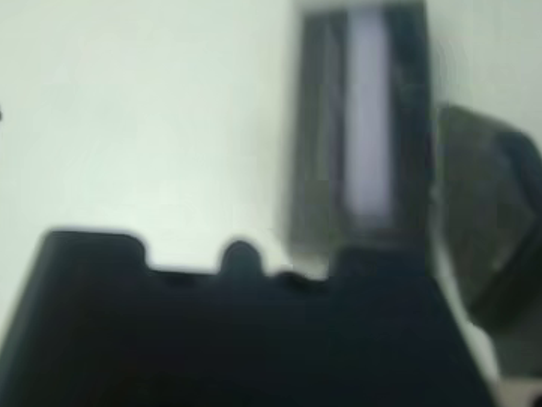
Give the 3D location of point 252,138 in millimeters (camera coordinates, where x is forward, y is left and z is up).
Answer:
(234, 9, 34)

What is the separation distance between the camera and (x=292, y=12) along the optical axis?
0.262m

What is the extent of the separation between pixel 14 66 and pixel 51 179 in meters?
0.114

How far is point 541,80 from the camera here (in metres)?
0.214

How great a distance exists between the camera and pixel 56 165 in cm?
25.4

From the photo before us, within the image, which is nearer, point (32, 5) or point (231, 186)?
point (231, 186)

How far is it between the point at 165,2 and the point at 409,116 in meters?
0.188

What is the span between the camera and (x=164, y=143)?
0.802ft

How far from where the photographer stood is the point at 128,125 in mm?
254

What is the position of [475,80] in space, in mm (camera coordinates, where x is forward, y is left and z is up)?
(221, -96, 59)

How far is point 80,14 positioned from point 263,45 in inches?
6.01

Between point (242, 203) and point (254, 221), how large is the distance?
0.039ft

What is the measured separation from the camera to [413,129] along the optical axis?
19.5 cm

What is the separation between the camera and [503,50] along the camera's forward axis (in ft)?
0.733

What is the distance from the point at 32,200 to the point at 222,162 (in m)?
0.119

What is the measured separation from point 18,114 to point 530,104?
29.3 centimetres

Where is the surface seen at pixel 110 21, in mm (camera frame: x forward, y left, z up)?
(293, 113, 129)

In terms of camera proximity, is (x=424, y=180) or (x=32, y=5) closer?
(x=424, y=180)

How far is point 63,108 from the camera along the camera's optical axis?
27.1 cm

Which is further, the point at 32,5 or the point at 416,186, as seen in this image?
the point at 32,5

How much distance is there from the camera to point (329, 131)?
7.91 inches
